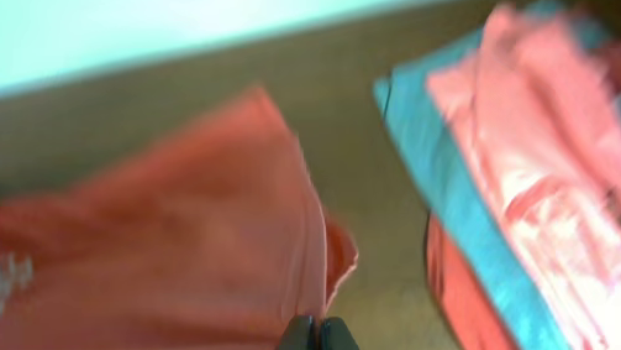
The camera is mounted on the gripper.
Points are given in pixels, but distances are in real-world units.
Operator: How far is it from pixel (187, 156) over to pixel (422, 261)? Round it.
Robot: 32 centimetres
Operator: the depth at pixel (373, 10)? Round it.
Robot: 62 centimetres
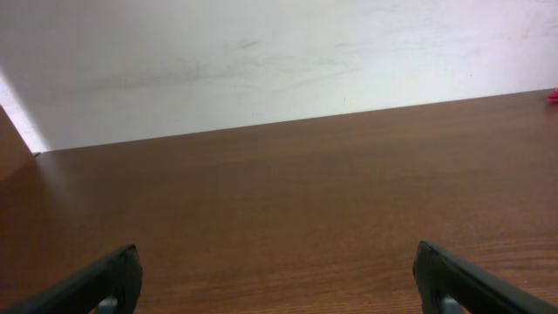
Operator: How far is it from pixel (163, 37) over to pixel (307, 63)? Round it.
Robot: 28 centimetres
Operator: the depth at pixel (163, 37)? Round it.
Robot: 53 centimetres
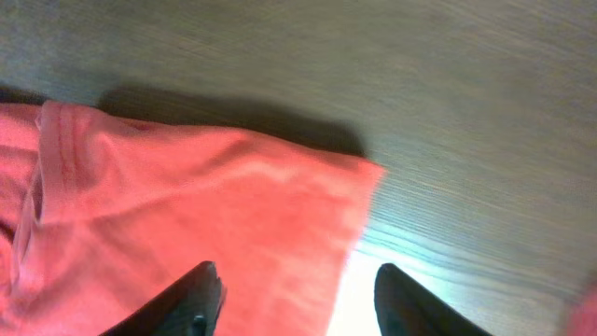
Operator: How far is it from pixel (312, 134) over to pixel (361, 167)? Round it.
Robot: 4 centimetres
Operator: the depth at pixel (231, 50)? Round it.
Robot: 19 centimetres
